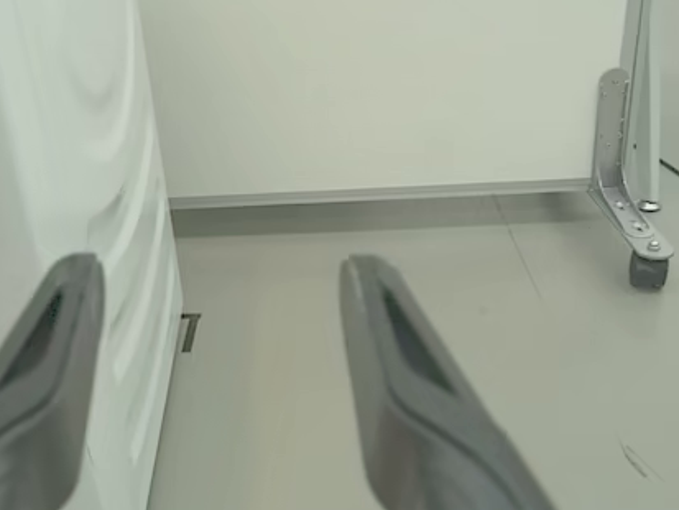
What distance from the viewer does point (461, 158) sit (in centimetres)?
110.5

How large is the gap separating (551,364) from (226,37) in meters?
0.53

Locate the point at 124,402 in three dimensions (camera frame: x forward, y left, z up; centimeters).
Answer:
(64.2, 17.4, -12.0)

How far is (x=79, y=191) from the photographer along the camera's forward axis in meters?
0.54

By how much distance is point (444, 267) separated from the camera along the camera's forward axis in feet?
3.55

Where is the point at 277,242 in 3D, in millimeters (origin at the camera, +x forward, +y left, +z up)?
(1142, 90, 16)

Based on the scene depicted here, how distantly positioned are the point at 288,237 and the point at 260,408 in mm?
355

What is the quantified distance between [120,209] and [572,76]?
626 millimetres

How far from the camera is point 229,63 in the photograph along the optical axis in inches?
39.95

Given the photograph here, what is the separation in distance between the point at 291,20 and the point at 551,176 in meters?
0.40

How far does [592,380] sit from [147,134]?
1.696ft

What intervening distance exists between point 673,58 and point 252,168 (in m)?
1.06

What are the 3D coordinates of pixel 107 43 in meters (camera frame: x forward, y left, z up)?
(0.642, 0.191, 0.175)

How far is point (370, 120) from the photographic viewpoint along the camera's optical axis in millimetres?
1069

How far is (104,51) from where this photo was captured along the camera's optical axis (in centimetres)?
62.8

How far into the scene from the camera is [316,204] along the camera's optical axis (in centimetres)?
124.0

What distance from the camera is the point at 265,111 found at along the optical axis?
1.05 metres

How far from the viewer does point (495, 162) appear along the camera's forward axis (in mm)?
1109
